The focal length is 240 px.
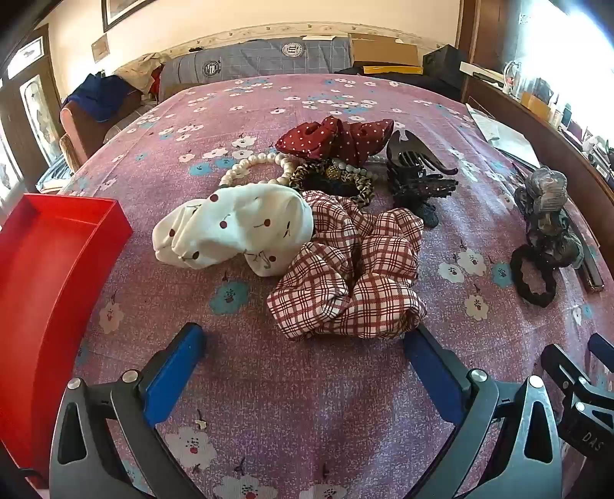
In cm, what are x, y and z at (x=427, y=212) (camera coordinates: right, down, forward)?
(9.3, -3.4, 16.1)

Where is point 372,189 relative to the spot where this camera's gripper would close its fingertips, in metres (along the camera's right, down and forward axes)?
(0.046, -0.081, 0.024)

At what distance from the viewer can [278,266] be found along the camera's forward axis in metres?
0.112

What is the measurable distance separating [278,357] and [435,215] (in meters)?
0.149

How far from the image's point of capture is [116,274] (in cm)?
13.0

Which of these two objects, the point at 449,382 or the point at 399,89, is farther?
the point at 399,89

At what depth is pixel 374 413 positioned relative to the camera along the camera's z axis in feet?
0.286

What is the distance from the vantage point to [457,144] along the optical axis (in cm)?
25.0

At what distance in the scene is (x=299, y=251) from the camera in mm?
107

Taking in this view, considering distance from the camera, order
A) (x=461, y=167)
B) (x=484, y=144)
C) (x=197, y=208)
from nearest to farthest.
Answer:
(x=197, y=208) → (x=461, y=167) → (x=484, y=144)

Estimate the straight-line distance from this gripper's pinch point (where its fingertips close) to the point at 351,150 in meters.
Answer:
0.117

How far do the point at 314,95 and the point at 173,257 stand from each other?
1.255ft

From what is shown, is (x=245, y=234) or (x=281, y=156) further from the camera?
(x=281, y=156)

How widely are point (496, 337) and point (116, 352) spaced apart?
9.03 inches

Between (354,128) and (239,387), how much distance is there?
179mm

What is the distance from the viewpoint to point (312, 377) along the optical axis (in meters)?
0.099

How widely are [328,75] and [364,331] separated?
0.573 meters

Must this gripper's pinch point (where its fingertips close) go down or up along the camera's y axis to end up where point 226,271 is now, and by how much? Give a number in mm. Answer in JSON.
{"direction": "up", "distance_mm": 26}

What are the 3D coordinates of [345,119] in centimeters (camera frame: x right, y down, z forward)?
(5.2, -18.0, 27.0)

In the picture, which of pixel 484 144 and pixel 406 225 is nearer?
pixel 406 225

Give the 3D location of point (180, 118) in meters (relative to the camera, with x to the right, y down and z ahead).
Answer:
(-0.212, -0.234, 0.309)

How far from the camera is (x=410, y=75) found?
820 millimetres

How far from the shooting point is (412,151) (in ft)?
0.544

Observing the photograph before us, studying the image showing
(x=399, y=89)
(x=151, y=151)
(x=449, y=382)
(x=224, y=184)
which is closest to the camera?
(x=449, y=382)

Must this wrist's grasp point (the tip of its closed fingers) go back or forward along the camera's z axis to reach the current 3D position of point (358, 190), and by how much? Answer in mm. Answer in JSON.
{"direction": "forward", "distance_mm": 42}

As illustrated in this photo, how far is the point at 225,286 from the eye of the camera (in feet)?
0.418

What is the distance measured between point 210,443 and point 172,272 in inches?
4.03
